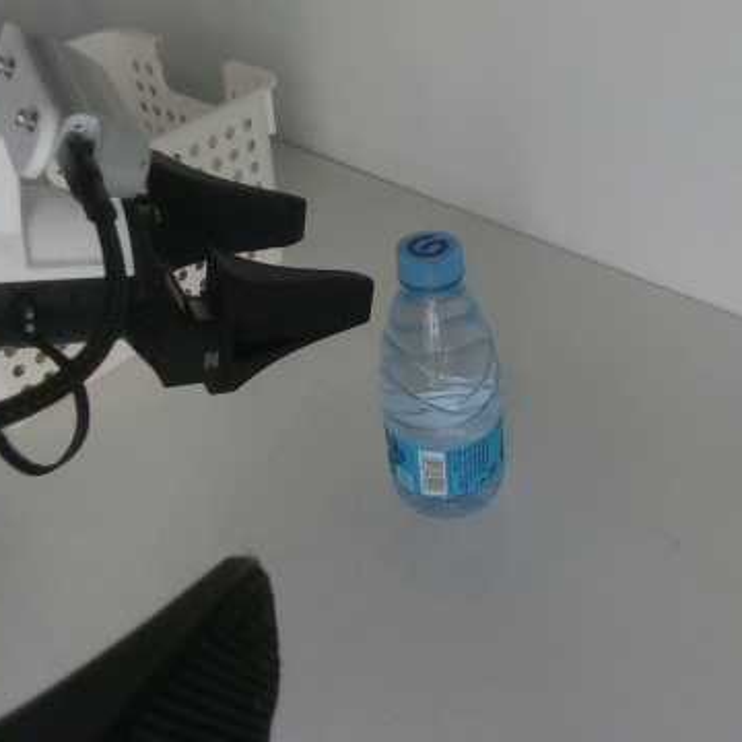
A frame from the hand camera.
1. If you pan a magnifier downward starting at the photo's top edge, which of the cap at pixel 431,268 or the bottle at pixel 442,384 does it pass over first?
the cap
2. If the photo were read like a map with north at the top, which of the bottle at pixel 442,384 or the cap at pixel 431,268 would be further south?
the bottle
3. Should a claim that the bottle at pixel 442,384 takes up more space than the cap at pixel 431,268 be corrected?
no
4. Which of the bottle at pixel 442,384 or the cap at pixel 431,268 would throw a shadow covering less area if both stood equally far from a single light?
the cap
